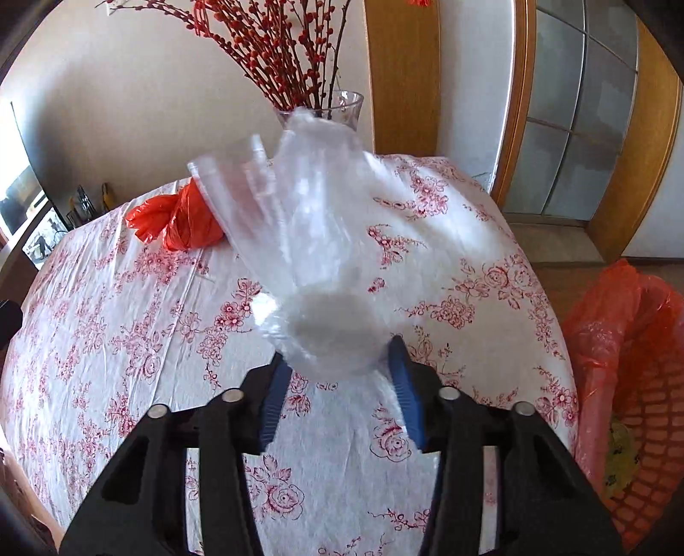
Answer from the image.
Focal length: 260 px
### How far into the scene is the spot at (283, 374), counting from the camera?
3.9 in

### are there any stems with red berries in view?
yes, there are some in a glass vase at the back.

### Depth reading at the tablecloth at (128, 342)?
5.6 in

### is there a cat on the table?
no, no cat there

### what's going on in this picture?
a two-fingered gripper is holding a clear plastic bag with something whitish in it over a table covered in a floral cloth.

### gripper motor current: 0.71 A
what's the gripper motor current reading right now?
0.71 A

